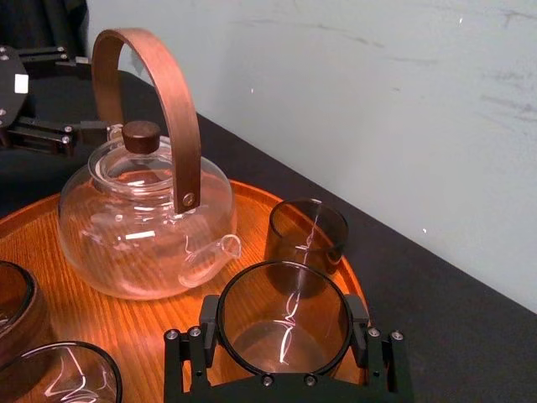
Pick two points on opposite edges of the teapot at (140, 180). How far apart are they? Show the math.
True size ≈ 18.4 cm
Edges: (119, 29), (158, 298)
Size in pixels = √((158 − 119)² + (298 − 29)²) = 272 px
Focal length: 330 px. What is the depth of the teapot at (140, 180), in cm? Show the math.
Depth = focal length × true size ÷ size in pixels = 330 × 18.4 ÷ 272 = 22.3 cm
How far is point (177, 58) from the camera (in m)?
0.596
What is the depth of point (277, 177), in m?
0.448
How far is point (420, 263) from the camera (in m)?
0.343
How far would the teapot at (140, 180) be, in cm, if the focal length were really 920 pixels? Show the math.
Depth = focal length × true size ÷ size in pixels = 920 × 18.4 ÷ 272 = 62.2 cm
